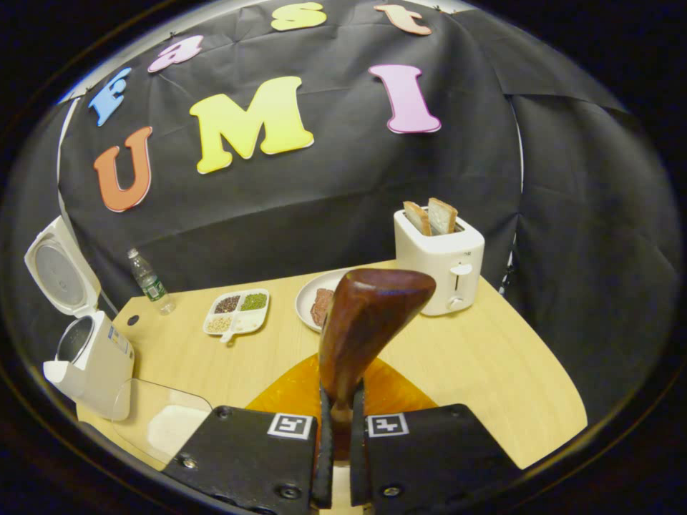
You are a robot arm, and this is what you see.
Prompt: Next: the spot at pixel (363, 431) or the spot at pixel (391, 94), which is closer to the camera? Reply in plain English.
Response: The spot at pixel (363, 431).

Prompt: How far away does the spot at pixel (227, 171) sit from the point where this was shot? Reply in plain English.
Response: Approximately 22.7 in.

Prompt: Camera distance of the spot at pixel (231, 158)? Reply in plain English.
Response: Estimated at 22.3 in.

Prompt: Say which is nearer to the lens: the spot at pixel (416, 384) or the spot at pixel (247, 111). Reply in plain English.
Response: The spot at pixel (416, 384), by the look of it.

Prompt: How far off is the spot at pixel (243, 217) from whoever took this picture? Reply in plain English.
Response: About 24.8 in.

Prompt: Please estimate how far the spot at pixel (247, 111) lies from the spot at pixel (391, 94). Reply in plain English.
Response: Approximately 17.0 in.

